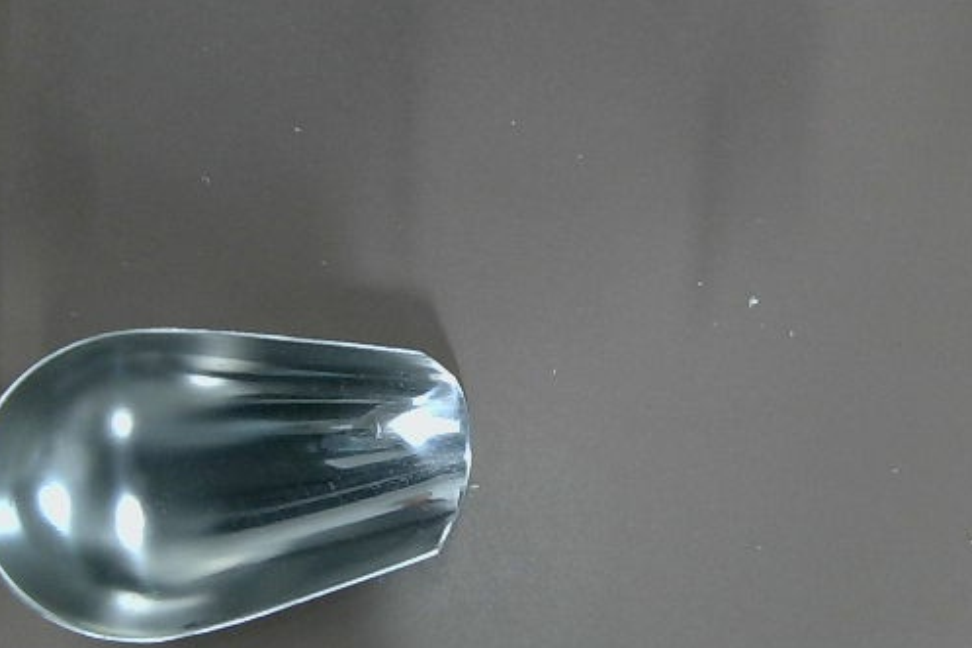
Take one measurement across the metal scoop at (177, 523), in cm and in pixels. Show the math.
Actual span ~ 9.8 cm
Endpoints: (177, 329), (177, 639)
Apparent span = 639 - 329 = 310 px
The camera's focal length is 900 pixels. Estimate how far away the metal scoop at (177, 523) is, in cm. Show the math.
Depth = focal length * actual span / apparent span = 900 * 9.8 / 310 = 28.5 cm
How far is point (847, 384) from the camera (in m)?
0.312
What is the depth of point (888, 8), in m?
0.288
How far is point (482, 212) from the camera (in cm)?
29.8
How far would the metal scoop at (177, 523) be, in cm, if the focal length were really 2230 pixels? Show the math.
Depth = focal length * actual span / apparent span = 2230 * 9.8 / 310 = 70.5 cm
